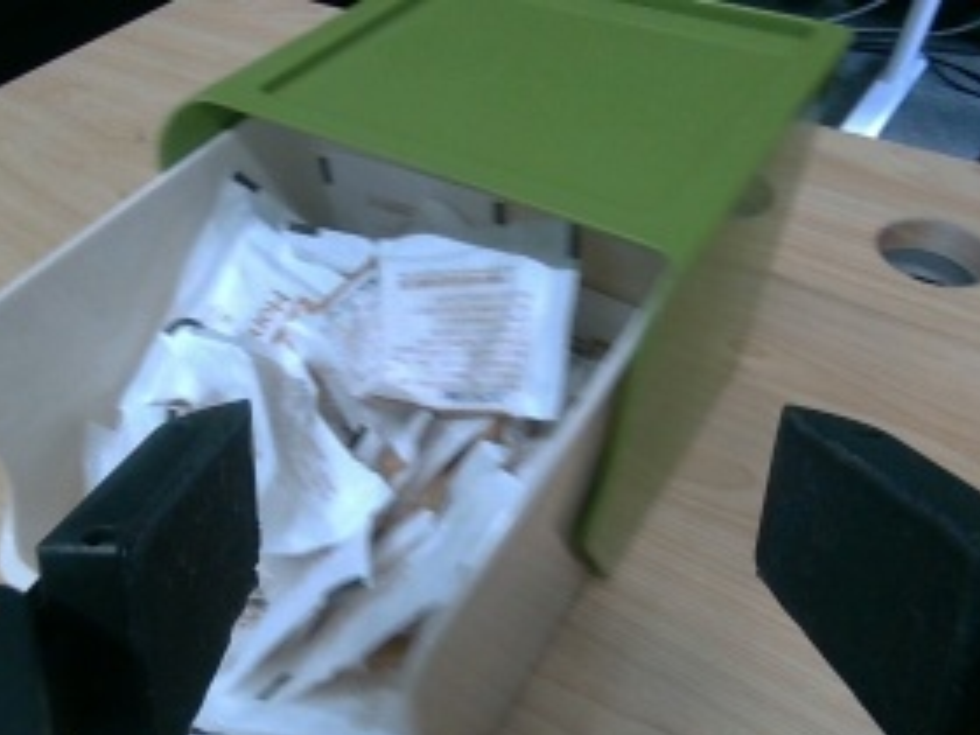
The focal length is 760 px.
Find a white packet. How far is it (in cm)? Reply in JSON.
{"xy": [477, 306], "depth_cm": 19.1}
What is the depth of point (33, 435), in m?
0.200
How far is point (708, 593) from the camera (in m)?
0.240
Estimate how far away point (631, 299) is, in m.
0.186
